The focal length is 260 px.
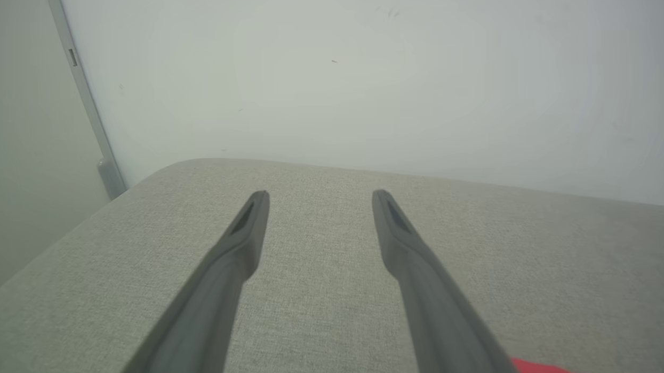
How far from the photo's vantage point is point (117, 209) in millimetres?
350

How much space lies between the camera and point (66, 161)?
64.1cm

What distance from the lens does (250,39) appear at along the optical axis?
0.537 m

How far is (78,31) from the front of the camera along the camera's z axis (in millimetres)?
584

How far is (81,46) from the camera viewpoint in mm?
601

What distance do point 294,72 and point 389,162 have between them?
0.297 meters

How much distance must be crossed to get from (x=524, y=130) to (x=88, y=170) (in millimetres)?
1104

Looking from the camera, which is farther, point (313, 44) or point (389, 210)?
point (313, 44)

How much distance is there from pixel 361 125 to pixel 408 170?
15.9cm

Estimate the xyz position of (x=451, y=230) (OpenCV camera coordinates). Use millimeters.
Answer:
(146, 54, 321)

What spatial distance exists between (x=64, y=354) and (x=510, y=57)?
0.726 metres

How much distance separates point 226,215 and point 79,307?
0.159m

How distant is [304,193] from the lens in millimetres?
385

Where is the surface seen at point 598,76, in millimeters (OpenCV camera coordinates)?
(517, -212, 478)

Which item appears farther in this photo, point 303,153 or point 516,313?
point 303,153

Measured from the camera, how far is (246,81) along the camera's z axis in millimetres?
585

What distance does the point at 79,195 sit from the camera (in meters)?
0.685

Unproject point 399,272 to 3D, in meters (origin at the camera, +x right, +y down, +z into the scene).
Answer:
(0.020, 0.025, 0.078)

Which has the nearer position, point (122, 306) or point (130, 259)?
point (122, 306)

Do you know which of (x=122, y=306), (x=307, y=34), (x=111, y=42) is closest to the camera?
(x=122, y=306)

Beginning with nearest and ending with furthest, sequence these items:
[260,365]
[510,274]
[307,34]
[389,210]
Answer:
[389,210] < [260,365] < [510,274] < [307,34]

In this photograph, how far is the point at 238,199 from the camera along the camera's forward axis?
1.197 feet

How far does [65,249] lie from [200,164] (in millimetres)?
233
